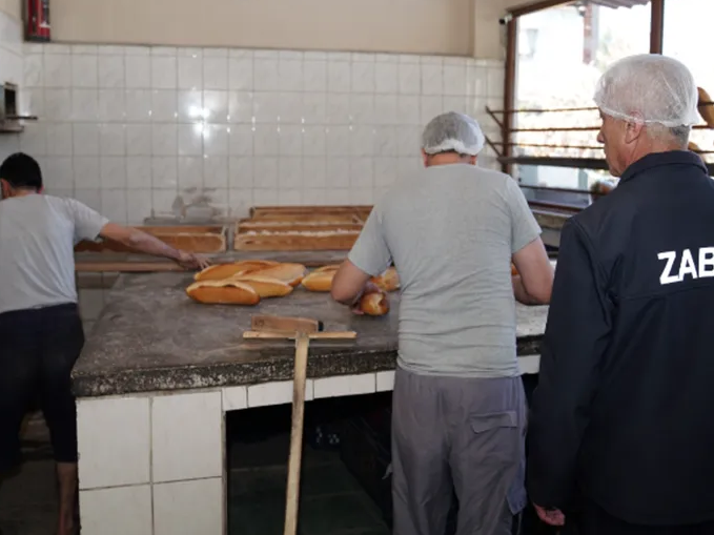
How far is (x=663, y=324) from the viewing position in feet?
5.47

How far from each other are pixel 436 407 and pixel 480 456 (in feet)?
0.60

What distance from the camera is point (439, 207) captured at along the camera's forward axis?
236 cm

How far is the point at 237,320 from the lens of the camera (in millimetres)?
2735

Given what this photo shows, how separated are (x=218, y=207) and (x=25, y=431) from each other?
75.5 inches

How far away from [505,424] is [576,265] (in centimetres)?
79

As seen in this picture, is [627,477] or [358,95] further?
[358,95]

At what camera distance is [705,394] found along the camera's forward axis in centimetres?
171

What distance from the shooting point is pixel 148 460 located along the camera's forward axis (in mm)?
2142

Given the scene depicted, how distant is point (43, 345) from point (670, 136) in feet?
8.30

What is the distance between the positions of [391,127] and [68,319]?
3149 mm

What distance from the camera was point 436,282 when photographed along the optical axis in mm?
2362

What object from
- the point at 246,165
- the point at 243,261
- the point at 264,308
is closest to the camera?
the point at 264,308

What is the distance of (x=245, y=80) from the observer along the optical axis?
220 inches

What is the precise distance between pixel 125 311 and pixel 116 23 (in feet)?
10.5

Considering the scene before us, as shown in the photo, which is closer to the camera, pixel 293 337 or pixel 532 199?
pixel 293 337

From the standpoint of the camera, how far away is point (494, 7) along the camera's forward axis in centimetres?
591

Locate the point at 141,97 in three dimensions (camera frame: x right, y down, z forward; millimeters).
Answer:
(-1419, -1122, 5433)

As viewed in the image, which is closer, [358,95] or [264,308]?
[264,308]

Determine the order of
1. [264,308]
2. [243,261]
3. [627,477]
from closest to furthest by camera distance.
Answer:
[627,477] → [264,308] → [243,261]

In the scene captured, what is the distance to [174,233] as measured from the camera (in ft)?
14.0

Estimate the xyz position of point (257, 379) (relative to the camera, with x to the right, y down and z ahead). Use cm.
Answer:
(-27, 31, 224)

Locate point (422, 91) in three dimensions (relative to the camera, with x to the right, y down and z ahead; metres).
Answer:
(0.47, -1.26, 5.91)
